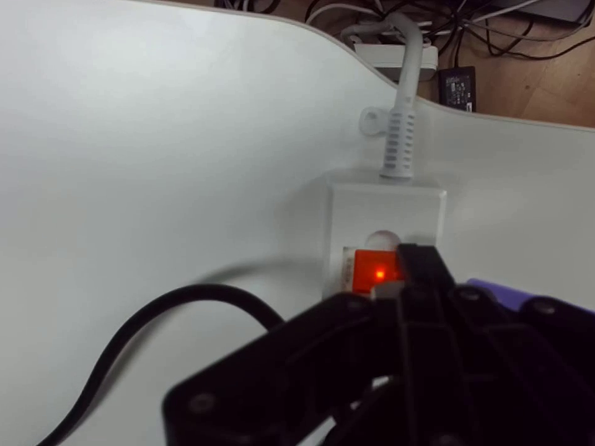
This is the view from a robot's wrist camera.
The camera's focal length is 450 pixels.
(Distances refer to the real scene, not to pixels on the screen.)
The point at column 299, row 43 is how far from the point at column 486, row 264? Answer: ~0.143 m
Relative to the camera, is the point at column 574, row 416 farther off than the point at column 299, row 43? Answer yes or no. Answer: no
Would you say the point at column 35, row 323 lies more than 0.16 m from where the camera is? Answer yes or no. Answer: yes
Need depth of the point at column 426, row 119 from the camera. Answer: ~0.211 m
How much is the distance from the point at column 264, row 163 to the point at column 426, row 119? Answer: ~0.080 m
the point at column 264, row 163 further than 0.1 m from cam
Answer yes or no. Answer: yes
